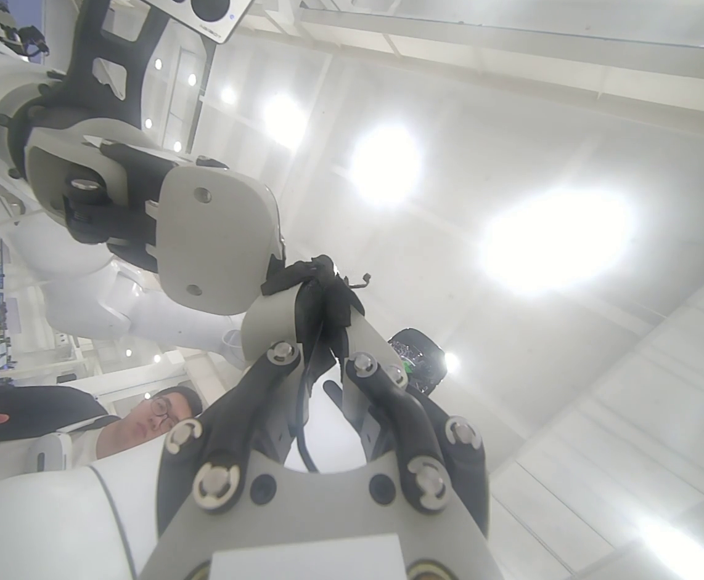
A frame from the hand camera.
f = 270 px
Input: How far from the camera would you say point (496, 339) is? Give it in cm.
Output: 471.3
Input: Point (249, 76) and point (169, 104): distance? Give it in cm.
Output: 165.5
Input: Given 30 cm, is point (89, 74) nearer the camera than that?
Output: Yes
